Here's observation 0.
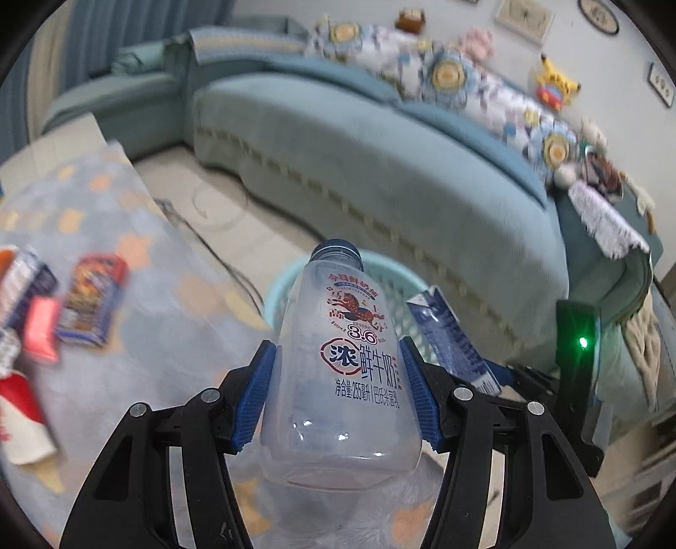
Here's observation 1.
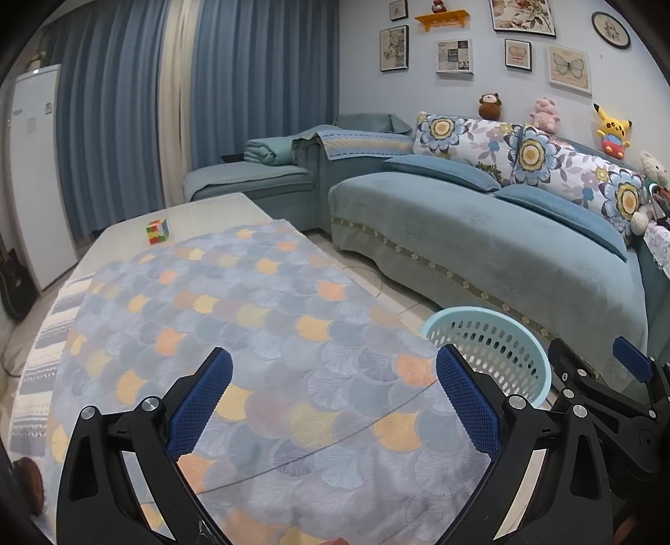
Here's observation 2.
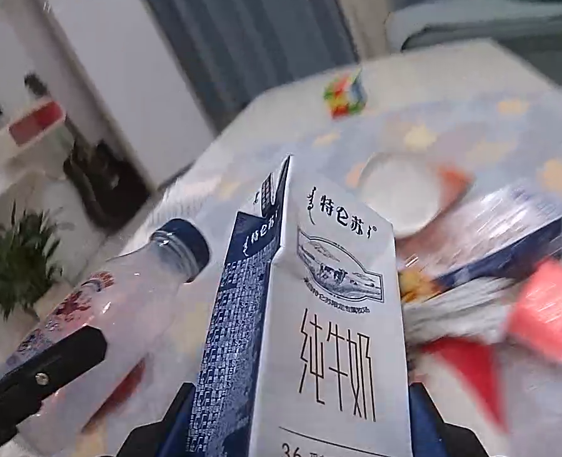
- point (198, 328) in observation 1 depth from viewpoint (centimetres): 33.0
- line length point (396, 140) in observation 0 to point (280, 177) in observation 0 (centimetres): 39.1
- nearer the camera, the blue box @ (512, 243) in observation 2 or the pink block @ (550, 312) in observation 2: pink block
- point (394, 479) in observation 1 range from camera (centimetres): 16.8
